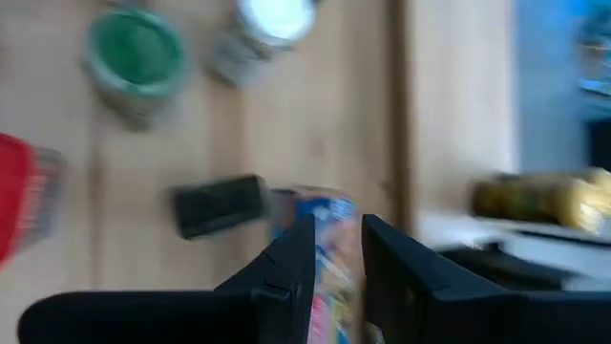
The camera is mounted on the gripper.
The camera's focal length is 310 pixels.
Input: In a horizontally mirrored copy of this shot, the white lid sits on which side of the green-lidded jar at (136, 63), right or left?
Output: left
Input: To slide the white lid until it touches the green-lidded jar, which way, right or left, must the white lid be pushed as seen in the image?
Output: left
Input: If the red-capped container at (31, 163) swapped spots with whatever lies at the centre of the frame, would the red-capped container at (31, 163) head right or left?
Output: right
